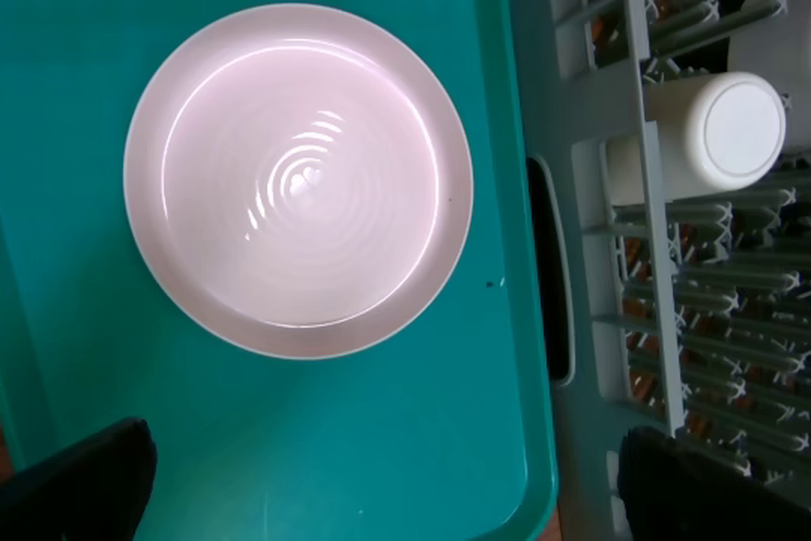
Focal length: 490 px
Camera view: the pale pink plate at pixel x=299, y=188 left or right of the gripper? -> left
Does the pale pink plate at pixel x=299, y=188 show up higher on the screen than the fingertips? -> yes
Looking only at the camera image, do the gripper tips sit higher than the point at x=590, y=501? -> yes
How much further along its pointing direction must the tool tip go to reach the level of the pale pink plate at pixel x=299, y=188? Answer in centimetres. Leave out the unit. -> 19.7
